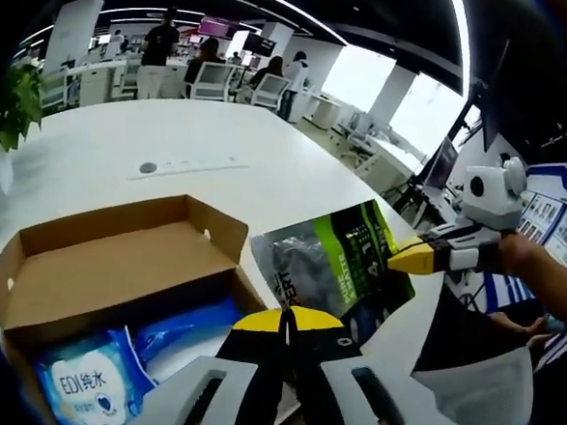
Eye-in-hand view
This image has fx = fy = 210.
[request] Depth to the spot at (308, 151), please. Reply in plain English.
[reply] Maybe 743 mm.
[request] Which is nearer to the camera, would you say: the spot at (325, 206) or the spot at (244, 101)? Reply in plain English.
[reply] The spot at (325, 206) sits closer.
[request] What is the depth value of the spot at (434, 110)? Reply in plain English.
[reply] Somewhere near 3236 mm.
[request] Can you tell me which is farther away, the spot at (187, 123) or the spot at (301, 80)? Reply in plain English.
[reply] The spot at (301, 80), it's more distant.
